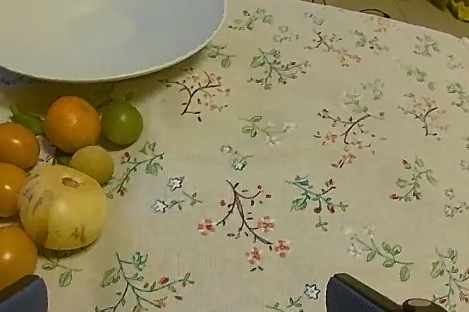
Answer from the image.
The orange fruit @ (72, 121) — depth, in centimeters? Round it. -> 26 centimeters
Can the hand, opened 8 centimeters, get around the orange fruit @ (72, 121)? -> Yes
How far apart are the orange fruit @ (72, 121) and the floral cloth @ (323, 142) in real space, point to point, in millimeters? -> 170 millimeters
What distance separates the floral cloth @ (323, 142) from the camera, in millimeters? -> 291 millimeters
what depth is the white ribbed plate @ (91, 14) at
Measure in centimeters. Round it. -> 37 centimeters
